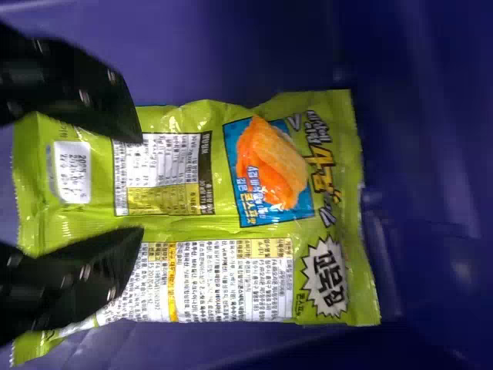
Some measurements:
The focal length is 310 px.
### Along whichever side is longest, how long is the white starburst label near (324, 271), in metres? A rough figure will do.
Estimated 0.05 metres.

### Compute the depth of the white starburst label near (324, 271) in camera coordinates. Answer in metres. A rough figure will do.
Roughly 0.19 metres from the viewpoint.

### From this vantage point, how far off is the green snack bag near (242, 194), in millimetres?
It's about 184 millimetres away.

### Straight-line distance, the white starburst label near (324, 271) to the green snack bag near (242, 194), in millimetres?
~73 millimetres

